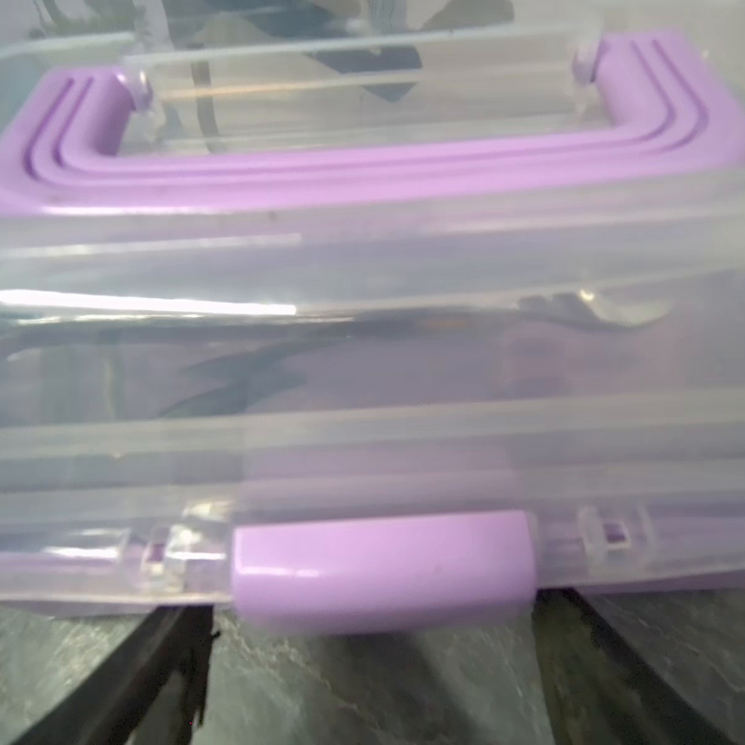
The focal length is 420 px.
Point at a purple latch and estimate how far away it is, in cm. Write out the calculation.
Position in the image: (388, 572)
Endpoints: (232, 583), (536, 565)
Apparent span = sqrt((536 - 232)**2 + (583 - 565)**2) = 305 px
True span ~ 5.0 cm
Distance = focal length * true span / apparent span = 420 * 5.0 / 305 = 6.9 cm
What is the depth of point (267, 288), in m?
0.08
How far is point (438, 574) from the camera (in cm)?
6.7
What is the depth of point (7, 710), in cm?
12.8
